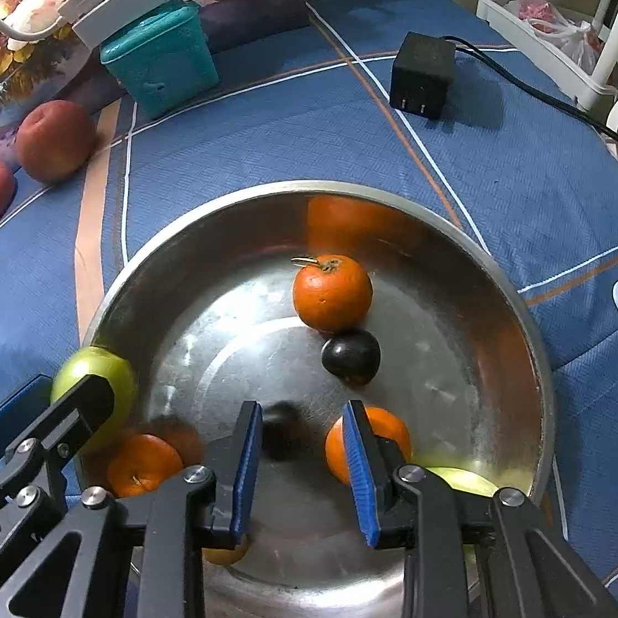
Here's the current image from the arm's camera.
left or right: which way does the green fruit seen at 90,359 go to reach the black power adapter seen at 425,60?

right

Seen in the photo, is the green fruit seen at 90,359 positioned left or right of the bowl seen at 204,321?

left

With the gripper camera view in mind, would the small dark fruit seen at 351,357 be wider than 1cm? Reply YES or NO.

YES

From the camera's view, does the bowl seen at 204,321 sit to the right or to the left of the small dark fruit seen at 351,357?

left

